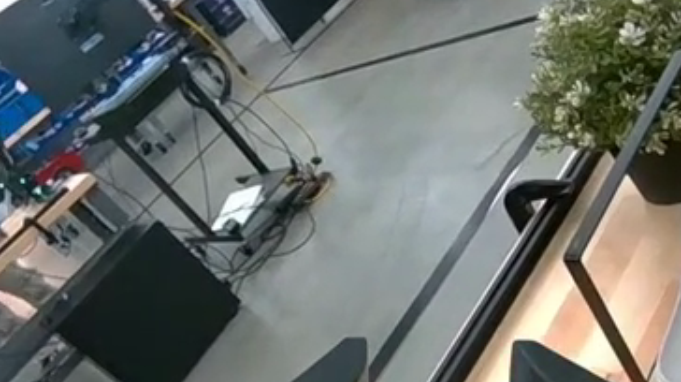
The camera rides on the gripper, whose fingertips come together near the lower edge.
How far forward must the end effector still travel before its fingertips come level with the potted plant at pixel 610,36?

About 40.6 centimeters.

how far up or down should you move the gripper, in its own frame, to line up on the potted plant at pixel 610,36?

Up 5.8 centimeters.

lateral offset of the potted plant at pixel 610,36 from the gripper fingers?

Right 16.4 centimeters.

